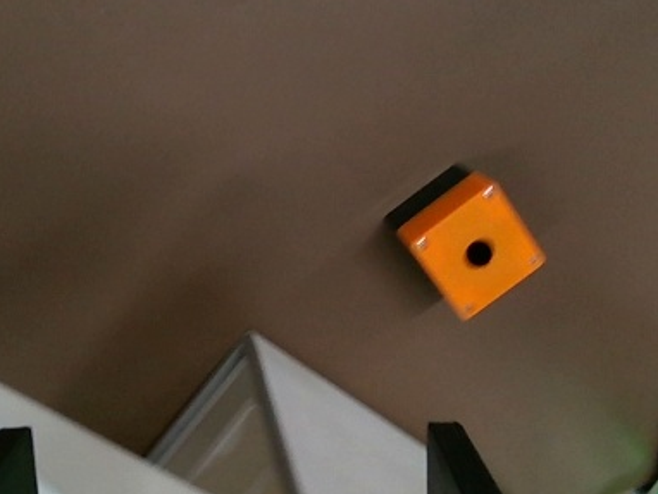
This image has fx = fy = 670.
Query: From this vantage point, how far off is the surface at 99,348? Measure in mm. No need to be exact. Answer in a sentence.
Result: The surface at 99,348 is at a depth of 515 mm.
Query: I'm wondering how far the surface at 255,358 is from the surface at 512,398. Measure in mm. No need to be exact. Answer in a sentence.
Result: The vector from the surface at 512,398 to the surface at 255,358 has a length of 251 mm.
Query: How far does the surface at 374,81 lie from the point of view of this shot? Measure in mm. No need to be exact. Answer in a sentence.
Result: The distance from the camera to the surface at 374,81 is 487 mm.
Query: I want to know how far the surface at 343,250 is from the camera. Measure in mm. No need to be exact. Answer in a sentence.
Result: From where the picture was taken, the surface at 343,250 is about 529 mm away.
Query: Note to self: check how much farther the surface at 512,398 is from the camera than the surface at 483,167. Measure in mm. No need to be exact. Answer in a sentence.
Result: The offset in depth of the surface at 512,398 relative to the surface at 483,167 is 85 mm.
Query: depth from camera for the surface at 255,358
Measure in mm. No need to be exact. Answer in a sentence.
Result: The distance between the camera and the surface at 255,358 comes out to 495 mm.
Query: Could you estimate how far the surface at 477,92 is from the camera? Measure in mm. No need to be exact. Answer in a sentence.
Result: Measured from the camera, the surface at 477,92 is 506 mm away.
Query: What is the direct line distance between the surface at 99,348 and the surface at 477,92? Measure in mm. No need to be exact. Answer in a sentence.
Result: A string stretched from the surface at 99,348 to the surface at 477,92 would measure 352 mm.
